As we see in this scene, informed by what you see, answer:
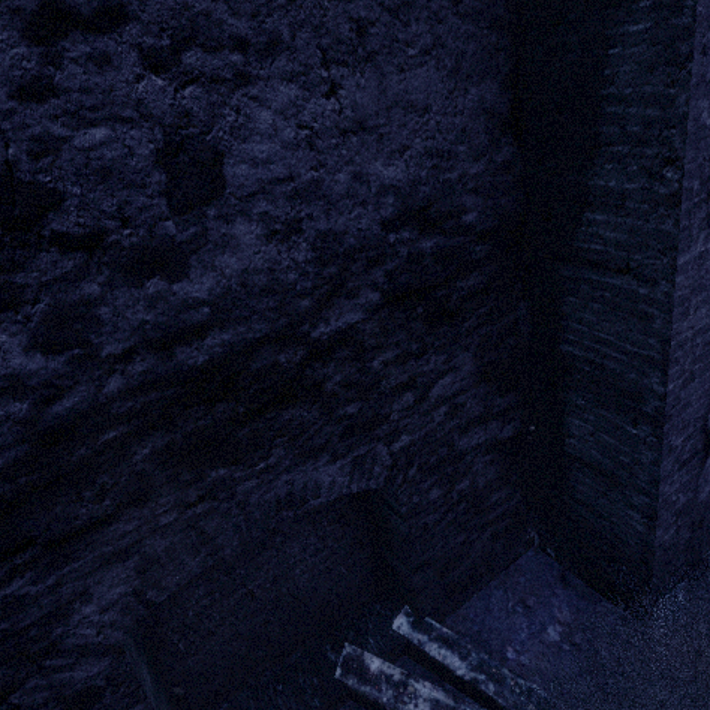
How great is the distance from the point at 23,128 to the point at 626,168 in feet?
7.27

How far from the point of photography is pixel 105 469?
173 centimetres

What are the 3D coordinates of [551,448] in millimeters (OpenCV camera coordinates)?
(1264, 591, 3107)

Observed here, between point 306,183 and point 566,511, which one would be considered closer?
point 306,183

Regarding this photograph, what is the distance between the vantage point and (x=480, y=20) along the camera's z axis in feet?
6.66

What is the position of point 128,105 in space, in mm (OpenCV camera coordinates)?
(-694, -767, 1431)

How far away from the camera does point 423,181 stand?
2120mm

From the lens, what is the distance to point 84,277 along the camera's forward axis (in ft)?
4.96

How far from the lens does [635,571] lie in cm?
288

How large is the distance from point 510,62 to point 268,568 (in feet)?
9.62

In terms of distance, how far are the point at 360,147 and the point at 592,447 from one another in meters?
2.14

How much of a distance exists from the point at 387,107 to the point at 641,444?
2.08 meters

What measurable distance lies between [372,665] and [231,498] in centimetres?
161

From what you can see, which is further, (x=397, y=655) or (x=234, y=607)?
(x=397, y=655)

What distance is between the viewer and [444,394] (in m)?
2.61

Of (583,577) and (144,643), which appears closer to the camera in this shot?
(144,643)

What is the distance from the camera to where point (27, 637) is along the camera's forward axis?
1764 mm

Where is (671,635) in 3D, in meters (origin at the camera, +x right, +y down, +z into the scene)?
(1.68, 1.48, 2.62)

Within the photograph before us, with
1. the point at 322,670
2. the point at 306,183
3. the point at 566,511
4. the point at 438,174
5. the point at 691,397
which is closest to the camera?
the point at 306,183

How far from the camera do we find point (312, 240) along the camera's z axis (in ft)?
6.26

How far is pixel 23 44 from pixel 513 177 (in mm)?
2071

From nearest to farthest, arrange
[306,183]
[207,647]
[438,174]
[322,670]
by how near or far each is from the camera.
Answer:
[306,183], [438,174], [207,647], [322,670]

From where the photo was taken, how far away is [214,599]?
105 inches
